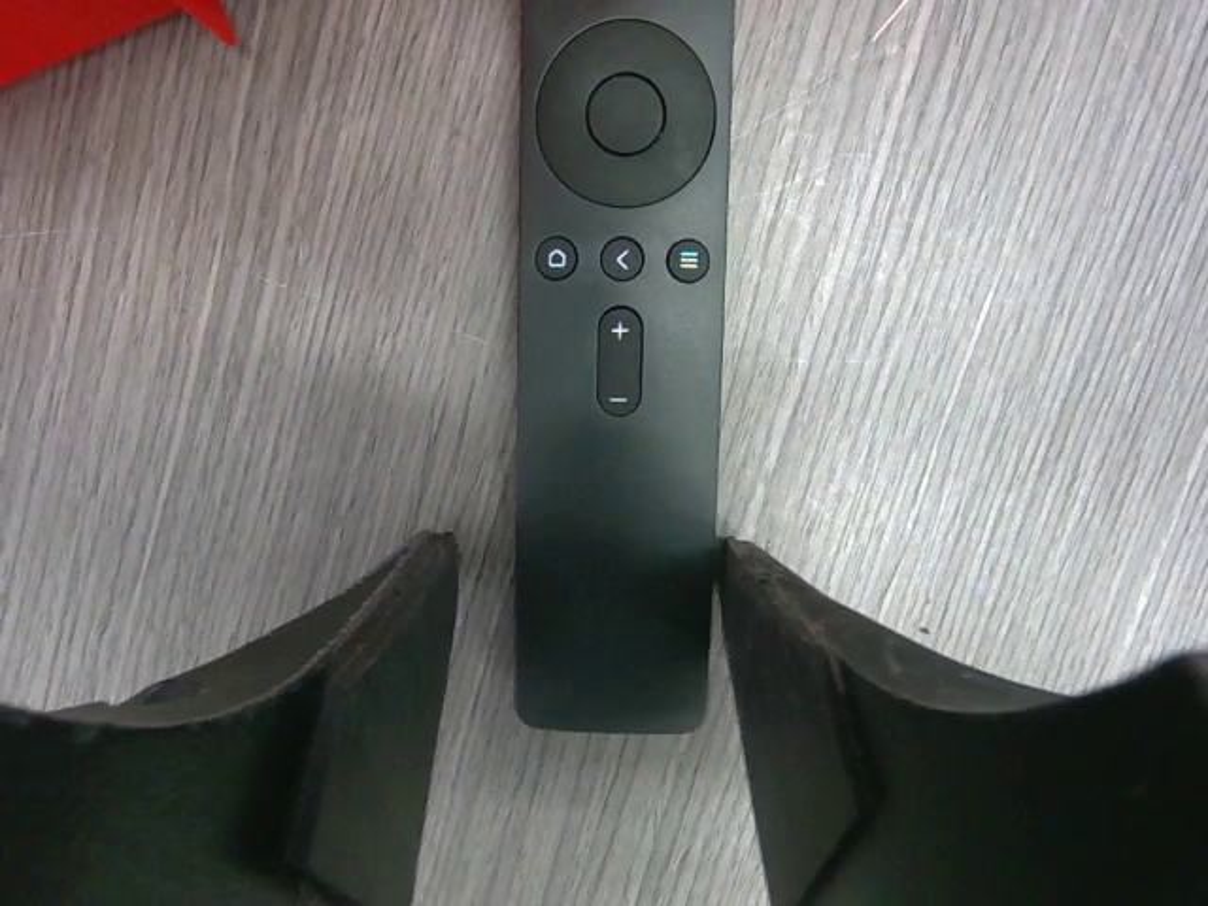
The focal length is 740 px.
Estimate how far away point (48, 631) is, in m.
0.154
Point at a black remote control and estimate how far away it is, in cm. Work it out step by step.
Pixel: (627, 76)
Edges: (520, 363), (720, 367)
Apparent size = √((720 - 520)² + (367 - 363)²) = 200 px
Actual size ≈ 3.7 cm
Distance from the camera = focal length · actual size / apparent size = 740 · 3.7 / 200 = 13.7 cm
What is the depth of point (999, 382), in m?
0.148
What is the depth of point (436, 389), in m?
0.148
